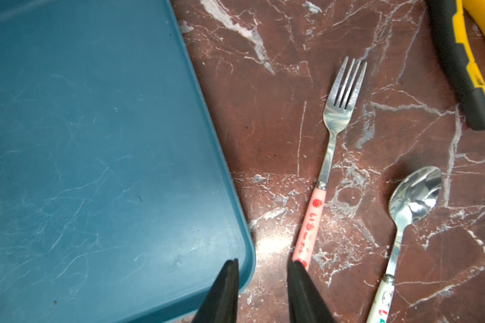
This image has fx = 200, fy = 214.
1. To group a napkin with the spoon at pixel 414,197, which side of the photo, right or left, should it be placed on?
right
2. Suppose the picture is rotated 270 degrees clockwise. Is the spoon at pixel 414,197 then in the bottom or top half?
top
